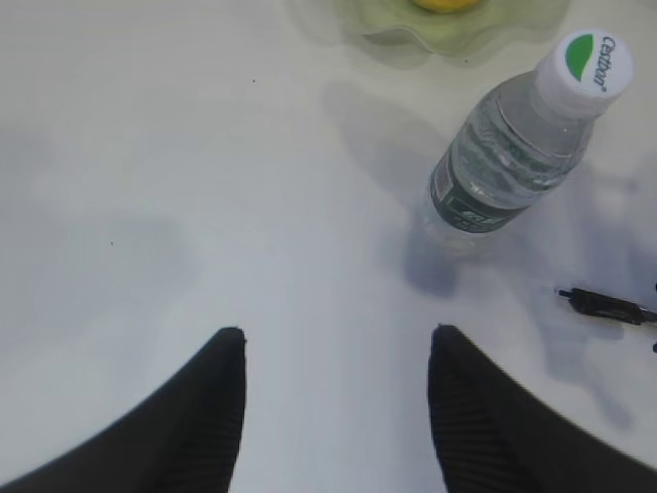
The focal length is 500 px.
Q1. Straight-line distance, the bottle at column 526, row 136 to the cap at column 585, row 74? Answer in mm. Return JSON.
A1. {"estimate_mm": 41}

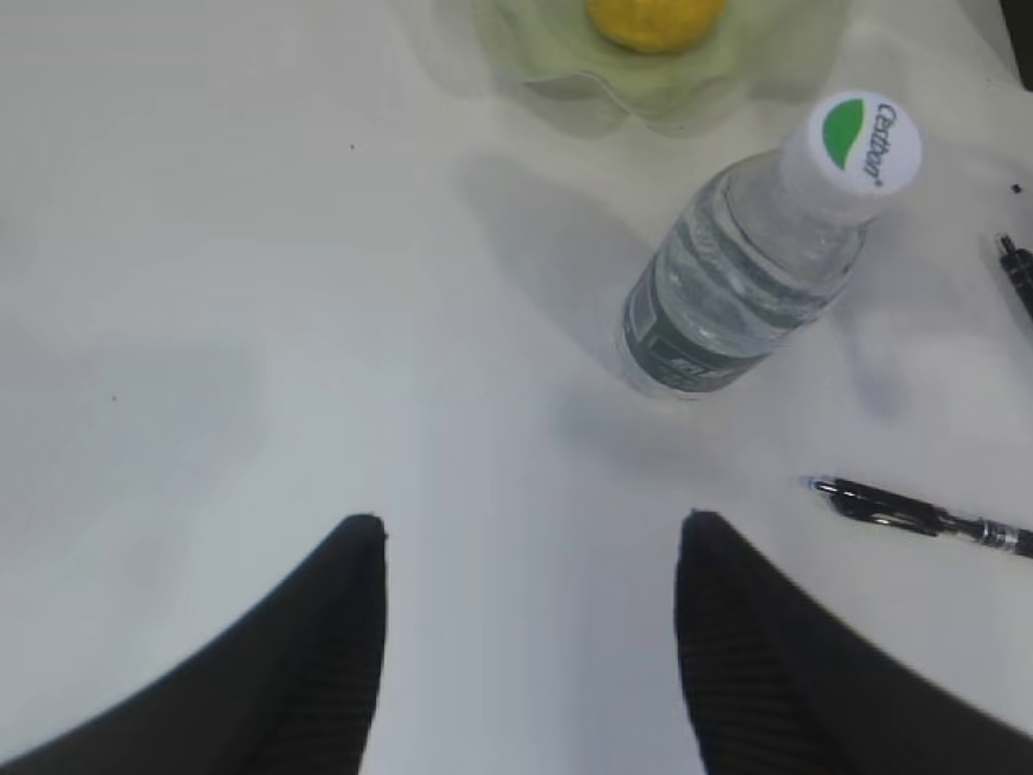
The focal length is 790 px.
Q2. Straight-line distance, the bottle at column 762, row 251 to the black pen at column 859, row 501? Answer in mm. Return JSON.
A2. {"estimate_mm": 167}

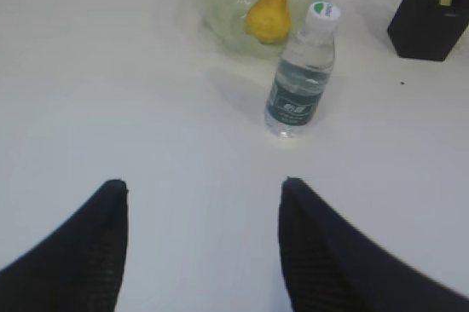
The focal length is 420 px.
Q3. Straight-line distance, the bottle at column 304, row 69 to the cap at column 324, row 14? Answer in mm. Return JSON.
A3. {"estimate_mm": 62}

